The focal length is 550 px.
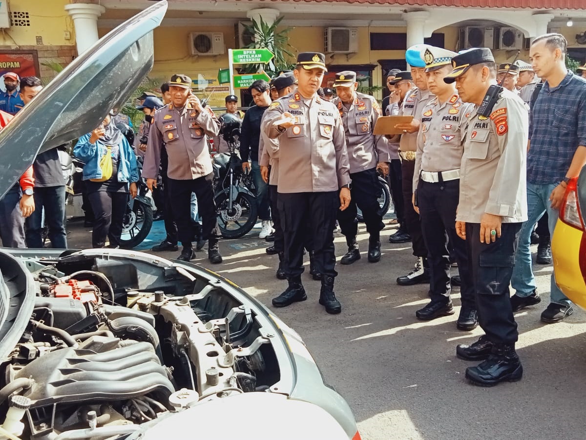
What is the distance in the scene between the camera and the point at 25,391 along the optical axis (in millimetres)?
1604

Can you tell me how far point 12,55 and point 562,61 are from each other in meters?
9.88

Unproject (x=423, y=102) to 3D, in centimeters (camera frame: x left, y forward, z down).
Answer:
(-118, 501, -106)

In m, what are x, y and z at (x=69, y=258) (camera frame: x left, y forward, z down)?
(1.19, 2.89, 0.21)

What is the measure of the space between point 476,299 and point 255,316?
4.98 feet

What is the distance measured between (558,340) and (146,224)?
4.62 metres

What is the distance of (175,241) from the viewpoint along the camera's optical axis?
6.63m

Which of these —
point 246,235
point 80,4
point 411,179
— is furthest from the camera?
point 80,4

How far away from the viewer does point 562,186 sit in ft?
12.6

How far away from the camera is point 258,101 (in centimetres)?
667

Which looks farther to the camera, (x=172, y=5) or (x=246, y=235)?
(x=172, y=5)

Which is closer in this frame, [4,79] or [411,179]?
[411,179]

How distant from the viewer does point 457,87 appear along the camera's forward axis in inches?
127

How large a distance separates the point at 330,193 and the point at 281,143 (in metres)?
0.56

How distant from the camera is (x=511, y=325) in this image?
3.11m

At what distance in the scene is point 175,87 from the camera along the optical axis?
224 inches

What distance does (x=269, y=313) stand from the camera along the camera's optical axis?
7.67ft

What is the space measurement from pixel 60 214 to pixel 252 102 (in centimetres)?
589

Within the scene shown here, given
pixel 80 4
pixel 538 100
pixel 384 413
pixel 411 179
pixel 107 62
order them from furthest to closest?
pixel 80 4 → pixel 411 179 → pixel 538 100 → pixel 384 413 → pixel 107 62

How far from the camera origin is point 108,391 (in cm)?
163

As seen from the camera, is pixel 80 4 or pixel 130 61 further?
pixel 80 4

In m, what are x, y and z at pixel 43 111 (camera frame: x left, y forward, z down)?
(0.70, 1.52, -0.30)

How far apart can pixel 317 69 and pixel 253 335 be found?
262 centimetres
